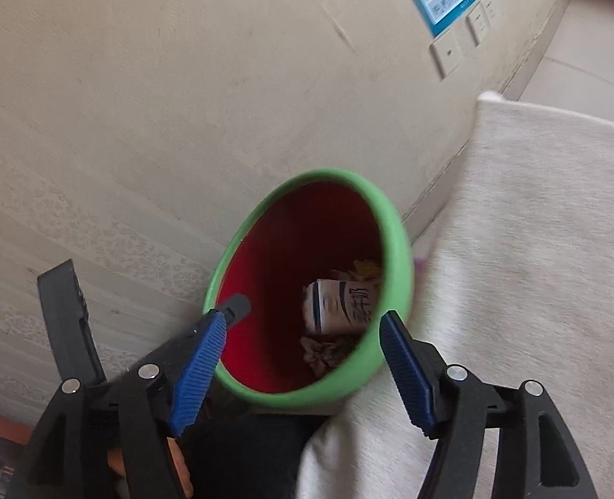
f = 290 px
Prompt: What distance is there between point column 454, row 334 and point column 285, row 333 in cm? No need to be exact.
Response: roughly 27cm

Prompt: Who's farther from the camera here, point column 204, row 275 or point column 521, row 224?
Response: point column 204, row 275

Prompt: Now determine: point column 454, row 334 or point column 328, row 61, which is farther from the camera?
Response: point column 328, row 61

